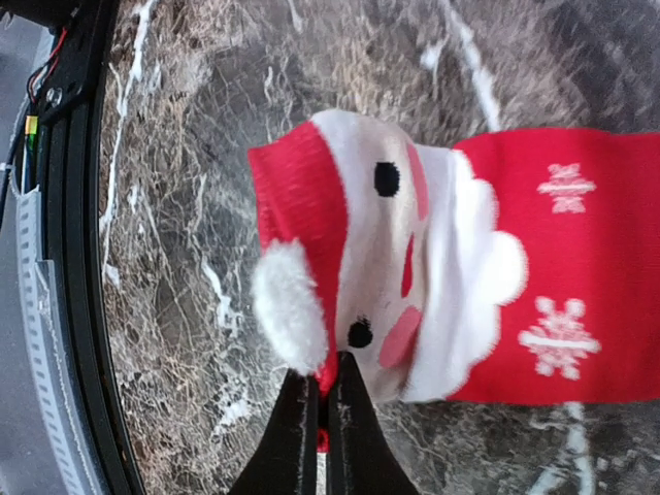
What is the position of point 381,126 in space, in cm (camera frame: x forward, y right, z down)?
(7.8, 1.4, -2.8)

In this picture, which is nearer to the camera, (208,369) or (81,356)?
(208,369)

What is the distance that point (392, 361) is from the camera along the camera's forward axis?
0.300 feet

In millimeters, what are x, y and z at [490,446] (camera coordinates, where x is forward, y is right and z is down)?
(95, 56, 65)

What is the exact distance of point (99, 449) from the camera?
0.177 metres

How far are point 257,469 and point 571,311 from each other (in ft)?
0.289

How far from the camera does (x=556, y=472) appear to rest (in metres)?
0.085

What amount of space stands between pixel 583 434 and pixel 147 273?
18.6cm

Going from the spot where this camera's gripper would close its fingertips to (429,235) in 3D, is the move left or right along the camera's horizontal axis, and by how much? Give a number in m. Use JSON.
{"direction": "right", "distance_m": 0.028}

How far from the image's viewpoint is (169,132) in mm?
146

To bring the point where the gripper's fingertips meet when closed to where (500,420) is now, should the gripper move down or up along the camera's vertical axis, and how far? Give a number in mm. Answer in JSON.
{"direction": "down", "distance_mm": 25}

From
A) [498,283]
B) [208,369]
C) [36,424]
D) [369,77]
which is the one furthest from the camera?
[36,424]

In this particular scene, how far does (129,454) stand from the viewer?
0.538 ft

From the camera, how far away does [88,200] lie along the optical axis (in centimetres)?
17.1

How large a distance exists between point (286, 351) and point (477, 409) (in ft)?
0.240

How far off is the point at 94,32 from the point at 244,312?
202 millimetres

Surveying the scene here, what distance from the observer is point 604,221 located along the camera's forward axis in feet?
0.251

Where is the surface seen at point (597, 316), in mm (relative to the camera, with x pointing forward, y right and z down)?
(76, 77, 19)

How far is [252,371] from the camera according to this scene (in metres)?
0.129

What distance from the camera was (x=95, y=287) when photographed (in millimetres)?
168

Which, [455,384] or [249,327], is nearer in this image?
[455,384]

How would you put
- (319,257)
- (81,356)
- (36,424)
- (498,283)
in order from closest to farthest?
(319,257), (498,283), (81,356), (36,424)

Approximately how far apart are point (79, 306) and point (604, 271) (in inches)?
9.61

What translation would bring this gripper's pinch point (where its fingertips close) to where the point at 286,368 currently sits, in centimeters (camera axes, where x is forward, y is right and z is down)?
(4.3, -1.3, 1.4)

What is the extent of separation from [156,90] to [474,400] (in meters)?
0.187

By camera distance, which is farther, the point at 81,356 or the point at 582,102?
the point at 81,356

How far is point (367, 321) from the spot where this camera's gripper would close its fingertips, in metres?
0.017
